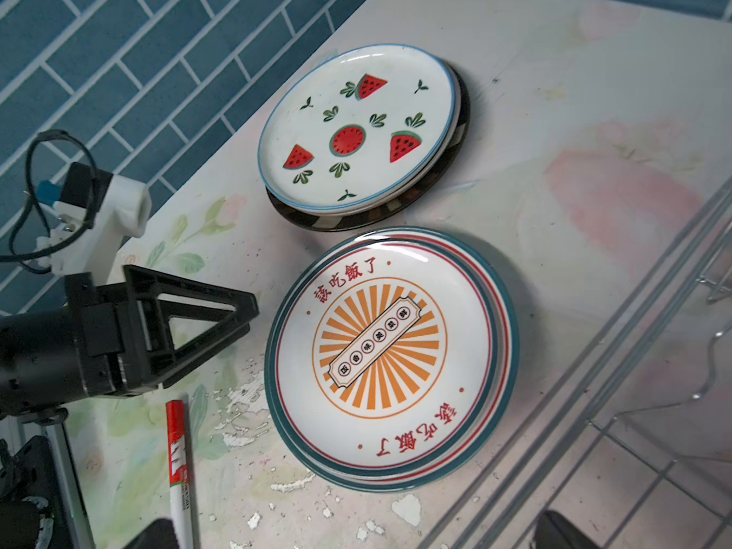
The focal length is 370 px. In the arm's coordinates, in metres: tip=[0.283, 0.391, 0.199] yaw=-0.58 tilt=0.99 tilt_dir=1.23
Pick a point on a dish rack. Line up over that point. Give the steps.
Dish rack: at (704, 405)
Where the gripper would land: (440, 530)
Error right in the image: about 0.168 m
Error up in the image: about 0.062 m
Image right, in the arm's axes = (cos(yaw), sin(yaw)) = (cos(-0.58), sin(-0.58)) = (0.836, -0.548)
Image up, in the arm's axes = (-sin(yaw), cos(yaw)) = (0.548, 0.836)
Move = error right * image right + error up * image up = 0.168 * (0.836, -0.548) + 0.062 * (0.548, 0.836) = (0.174, -0.040) m
New position = tip + move = (0.283, 0.391) + (0.174, -0.040) = (0.457, 0.351) m
Length of the move = sqrt(0.174^2 + (-0.040)^2) = 0.179 m
Already lined up (within 0.02 m)? 0.179 >= 0.02, so no
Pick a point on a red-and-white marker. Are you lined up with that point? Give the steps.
Red-and-white marker: at (176, 409)
Where the gripper would land: (440, 530)
Error right in the image: about -0.241 m
Error up in the image: about 0.097 m
Image right, in the arm's axes = (cos(yaw), sin(yaw)) = (cos(-0.58), sin(-0.58)) = (0.836, -0.548)
Image up, in the arm's axes = (-sin(yaw), cos(yaw)) = (0.548, 0.836)
Move = error right * image right + error up * image up = -0.241 * (0.836, -0.548) + 0.097 * (0.548, 0.836) = (-0.148, 0.213) m
New position = tip + move = (0.283, 0.391) + (-0.148, 0.213) = (0.135, 0.604) m
Length of the move = sqrt((-0.148)^2 + 0.213^2) = 0.259 m
Lined up (within 0.02 m)? 0.259 >= 0.02, so no
